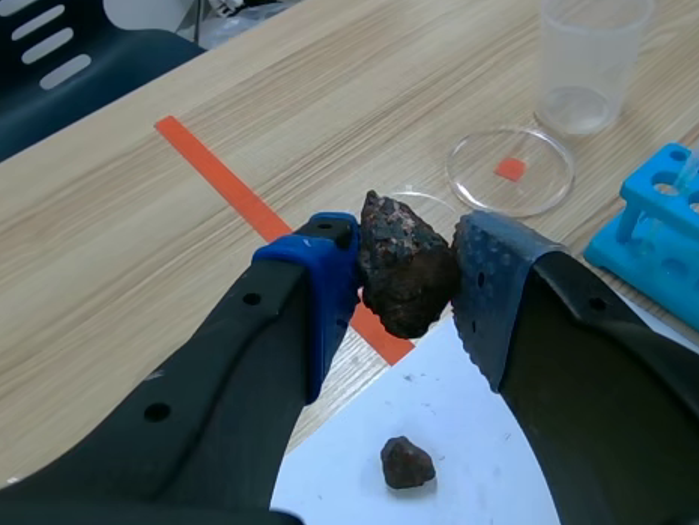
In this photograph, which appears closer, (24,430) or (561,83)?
(24,430)

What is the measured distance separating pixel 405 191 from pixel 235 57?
252 mm

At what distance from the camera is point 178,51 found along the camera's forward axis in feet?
3.830

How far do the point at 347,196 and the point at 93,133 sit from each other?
0.831 feet

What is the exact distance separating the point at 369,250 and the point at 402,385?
0.221m

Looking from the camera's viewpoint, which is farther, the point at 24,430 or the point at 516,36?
the point at 516,36

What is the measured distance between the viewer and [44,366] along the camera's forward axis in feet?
1.267

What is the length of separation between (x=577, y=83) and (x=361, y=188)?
176 millimetres

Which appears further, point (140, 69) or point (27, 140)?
point (140, 69)

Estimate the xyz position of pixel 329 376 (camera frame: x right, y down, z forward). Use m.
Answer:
(-0.012, 0.068, 0.357)

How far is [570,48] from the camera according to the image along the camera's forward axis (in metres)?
0.404

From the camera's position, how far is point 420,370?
0.353 m

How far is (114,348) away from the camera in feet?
1.272

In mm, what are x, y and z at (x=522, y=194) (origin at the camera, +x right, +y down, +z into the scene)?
(125, -49, 425)

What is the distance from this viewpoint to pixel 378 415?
0.339 m

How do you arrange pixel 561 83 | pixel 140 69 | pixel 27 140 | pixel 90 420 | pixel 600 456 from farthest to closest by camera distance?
pixel 140 69 > pixel 27 140 > pixel 561 83 > pixel 90 420 > pixel 600 456

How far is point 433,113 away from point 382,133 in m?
0.047

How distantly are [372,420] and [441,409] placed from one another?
0.039m

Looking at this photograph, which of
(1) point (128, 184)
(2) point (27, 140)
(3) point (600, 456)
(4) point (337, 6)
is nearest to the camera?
(3) point (600, 456)

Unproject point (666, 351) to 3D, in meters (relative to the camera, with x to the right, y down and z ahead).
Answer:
(0.045, 0.013, 0.084)

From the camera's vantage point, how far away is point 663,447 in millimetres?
78

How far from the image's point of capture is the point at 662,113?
459 millimetres

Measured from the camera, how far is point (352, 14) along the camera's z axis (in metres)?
0.598
